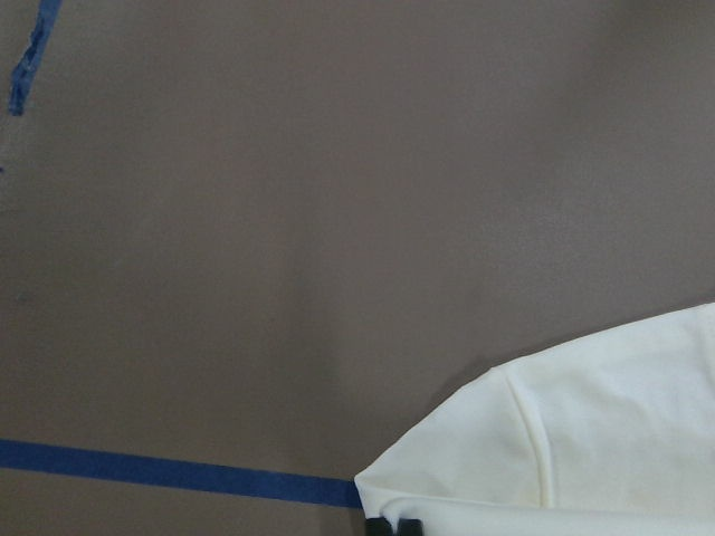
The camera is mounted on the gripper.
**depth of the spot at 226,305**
22.3cm.

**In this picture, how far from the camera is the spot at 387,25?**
27.7cm.

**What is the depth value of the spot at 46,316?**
21.3cm.

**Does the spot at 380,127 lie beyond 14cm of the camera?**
Yes.

